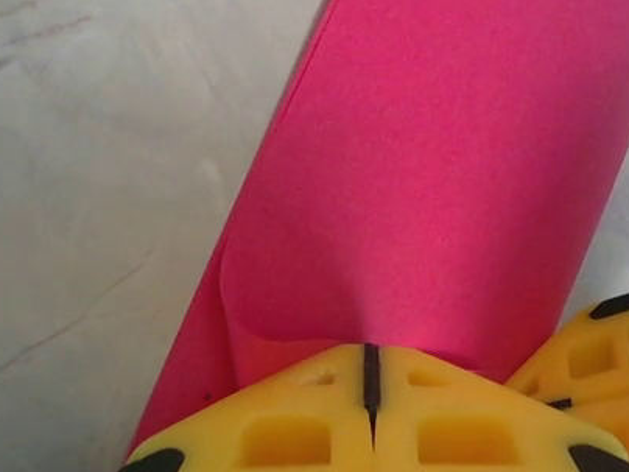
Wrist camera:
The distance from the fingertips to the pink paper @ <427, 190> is 3 centimetres.
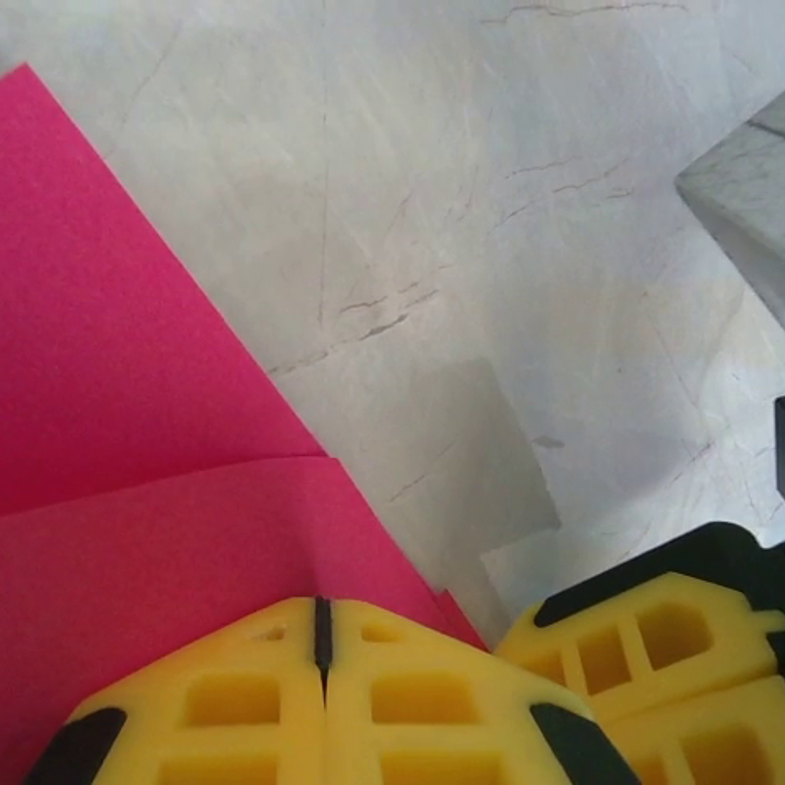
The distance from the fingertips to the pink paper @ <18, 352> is 6 centimetres.
